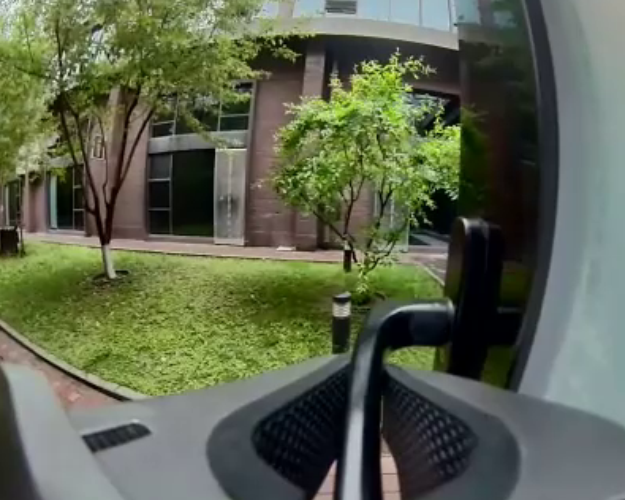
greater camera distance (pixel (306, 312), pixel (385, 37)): Pixel (385, 37).
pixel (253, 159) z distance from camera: 608 cm.
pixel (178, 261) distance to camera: 468 cm.
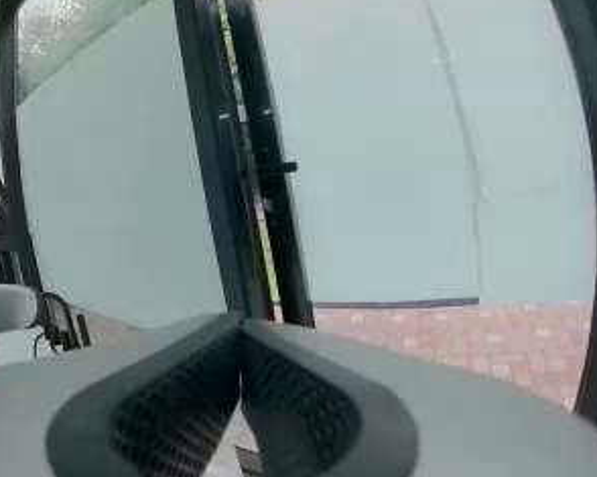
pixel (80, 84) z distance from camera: 91 cm.
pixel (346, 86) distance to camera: 62 cm.
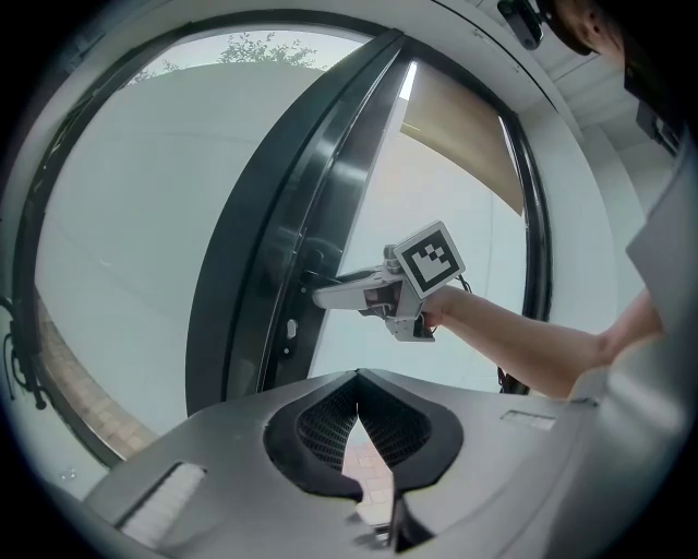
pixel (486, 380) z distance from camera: 39 cm.
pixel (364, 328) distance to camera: 32 cm.
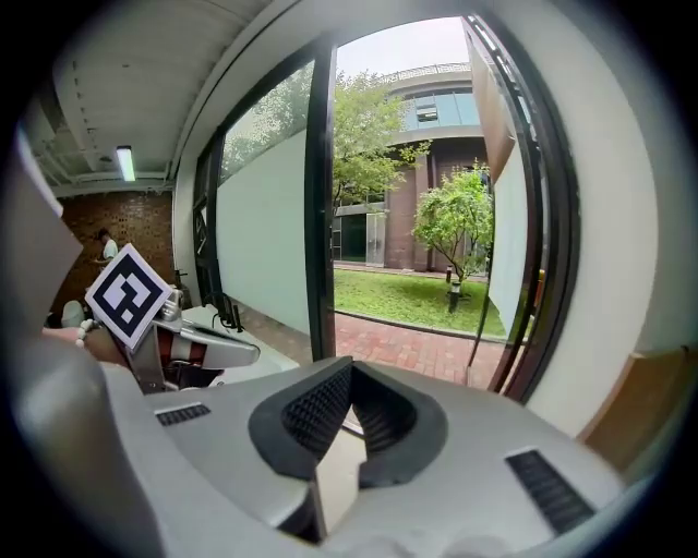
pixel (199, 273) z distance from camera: 193 cm.
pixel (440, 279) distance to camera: 500 cm.
